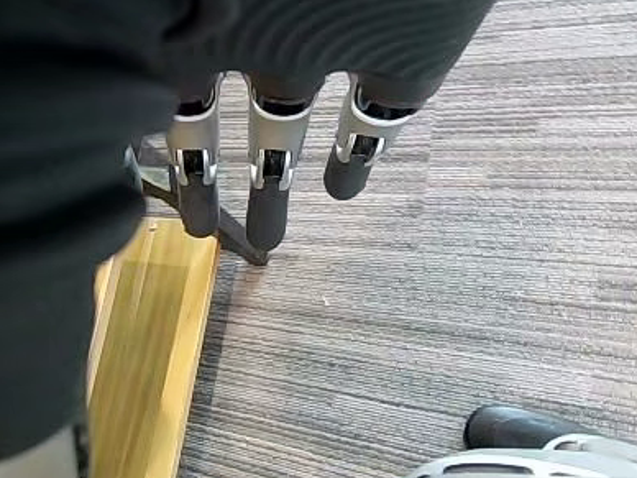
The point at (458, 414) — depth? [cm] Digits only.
54
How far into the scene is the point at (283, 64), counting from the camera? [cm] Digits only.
8
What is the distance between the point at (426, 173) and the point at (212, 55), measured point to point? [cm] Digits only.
57
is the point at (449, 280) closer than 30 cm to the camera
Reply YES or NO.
NO.
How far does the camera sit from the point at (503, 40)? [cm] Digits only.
64
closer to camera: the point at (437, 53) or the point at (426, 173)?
point at (437, 53)
